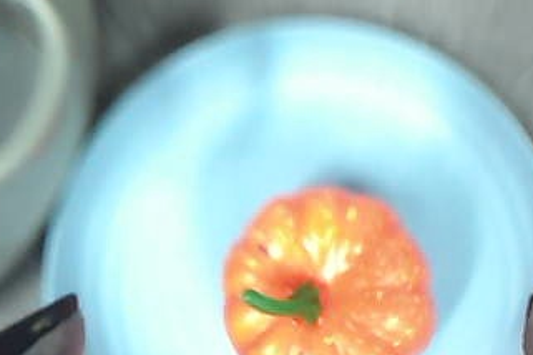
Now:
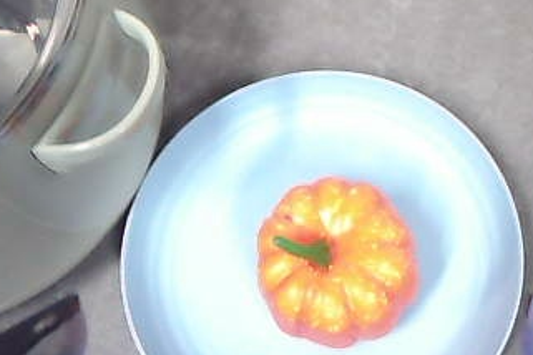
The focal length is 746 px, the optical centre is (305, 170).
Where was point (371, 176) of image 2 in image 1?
[372, 164]
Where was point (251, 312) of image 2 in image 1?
[218, 344]
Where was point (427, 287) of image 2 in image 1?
[442, 315]
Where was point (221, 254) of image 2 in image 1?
[178, 266]
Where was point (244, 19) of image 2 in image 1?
out of view
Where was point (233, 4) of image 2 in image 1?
out of view
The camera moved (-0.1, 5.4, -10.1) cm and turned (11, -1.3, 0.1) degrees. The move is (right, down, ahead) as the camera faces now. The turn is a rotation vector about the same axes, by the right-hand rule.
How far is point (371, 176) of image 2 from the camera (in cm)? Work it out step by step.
In image 1: (372, 164)
Lens distortion: small
With the camera's turn undone = (372, 164) rotated by (-11, 1.3, -0.1) degrees = (391, 309)
Shift in y = 309 − 176 = 133 px
Pixels from centre = 309 − 170 = 139 px
Depth = (focal length × move down − pixels from centre × move ahead) / shift = (746 × 5.4 − 139 × (-10.1)) / 133 = (4028.4 − (-1403.9)) / 133 = 5432.3 / 133 = 40.8 cm
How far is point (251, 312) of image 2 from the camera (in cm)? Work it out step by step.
In image 1: (218, 344)
Lens distortion: small
With the camera's turn undone = (218, 344) rotated by (-11, 1.3, -0.1) degrees = (230, 504)
Shift in y = 504 − 312 = 192 px
Pixels from centre = 504 − 170 = 334 px
Depth = (focal length × move down − pixels from centre × move ahead) / shift = (746 × 5.4 − 334 × (-10.1)) / 192 = (4028.4 − (-3373.4)) / 192 = 7401.8 / 192 = 38.6 cm
